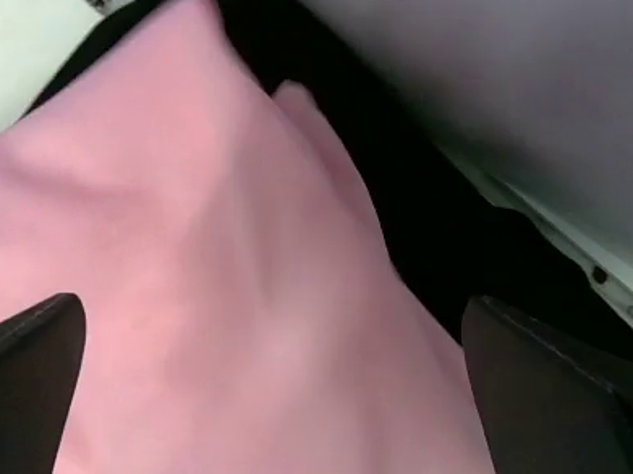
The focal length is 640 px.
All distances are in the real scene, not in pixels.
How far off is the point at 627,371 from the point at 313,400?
0.481 ft

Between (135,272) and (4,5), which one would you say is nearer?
(135,272)

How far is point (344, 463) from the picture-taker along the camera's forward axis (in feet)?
0.76

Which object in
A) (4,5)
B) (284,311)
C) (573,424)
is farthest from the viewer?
(4,5)

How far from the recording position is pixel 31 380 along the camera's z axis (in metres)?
0.12

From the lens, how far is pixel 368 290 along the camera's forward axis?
0.767 ft

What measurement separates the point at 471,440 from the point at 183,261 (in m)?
0.12

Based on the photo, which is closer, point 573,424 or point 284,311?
point 573,424

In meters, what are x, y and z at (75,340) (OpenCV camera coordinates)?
(-0.055, 0.024, 0.143)

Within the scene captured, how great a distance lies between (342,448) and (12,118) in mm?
210

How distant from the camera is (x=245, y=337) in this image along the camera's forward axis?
0.757 feet

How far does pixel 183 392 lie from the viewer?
23.3 centimetres

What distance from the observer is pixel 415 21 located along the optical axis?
7.43 inches

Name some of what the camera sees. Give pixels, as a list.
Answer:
- pink t-shirt [198, 240]

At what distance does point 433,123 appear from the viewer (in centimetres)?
27.4

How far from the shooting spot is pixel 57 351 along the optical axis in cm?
13.0

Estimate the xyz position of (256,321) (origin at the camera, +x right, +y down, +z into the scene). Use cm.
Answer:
(-2.2, 3.0, 23.0)

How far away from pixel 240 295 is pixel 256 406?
0.135 feet
